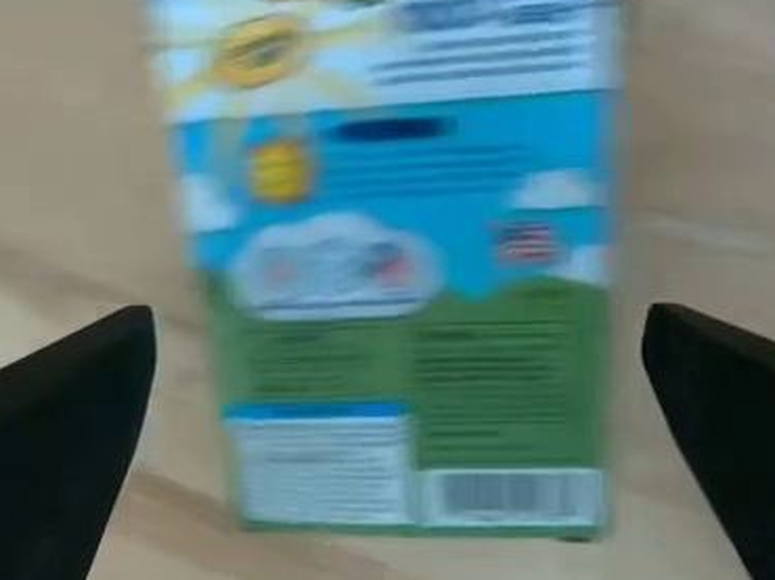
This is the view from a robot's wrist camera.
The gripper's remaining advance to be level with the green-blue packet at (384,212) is 0.7 cm.
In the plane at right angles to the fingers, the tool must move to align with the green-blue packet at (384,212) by 0.2 cm to the left and 1.8 cm up.
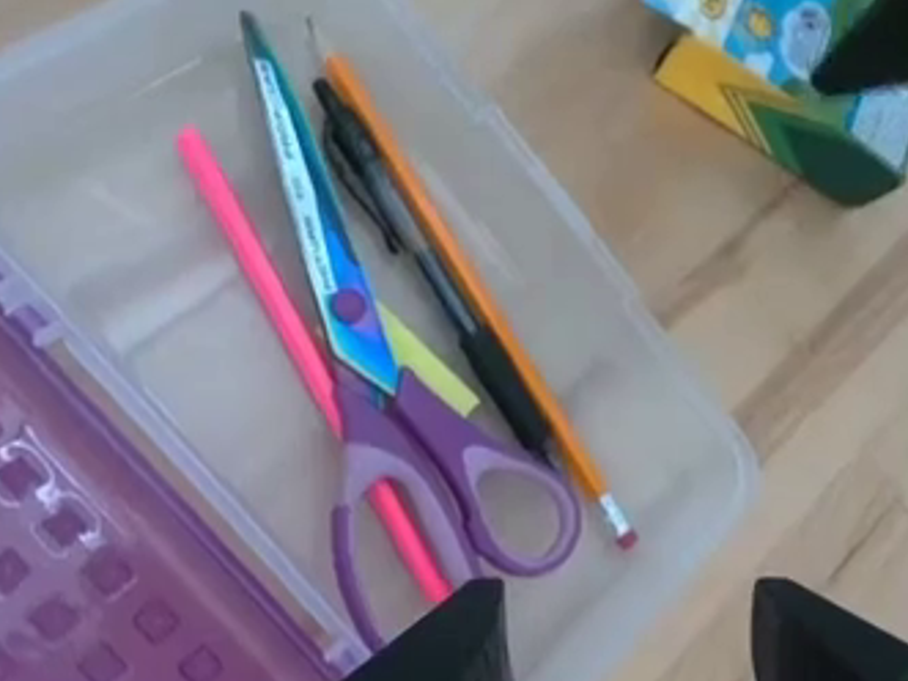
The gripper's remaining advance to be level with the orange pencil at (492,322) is 17.9 cm.
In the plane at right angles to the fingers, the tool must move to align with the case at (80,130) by 14.1 cm to the left and 6.0 cm up.
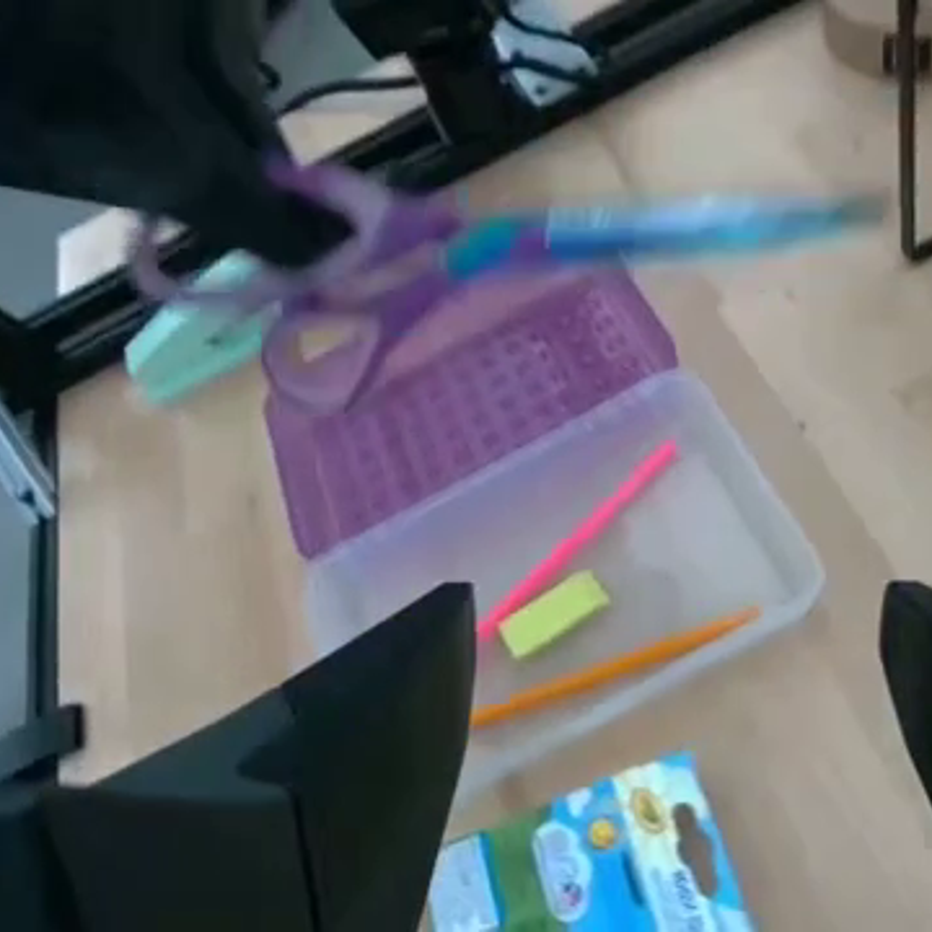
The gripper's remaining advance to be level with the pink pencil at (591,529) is 27.4 cm.
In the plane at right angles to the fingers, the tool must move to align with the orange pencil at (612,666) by 0.4 cm to the left and 15.2 cm down.
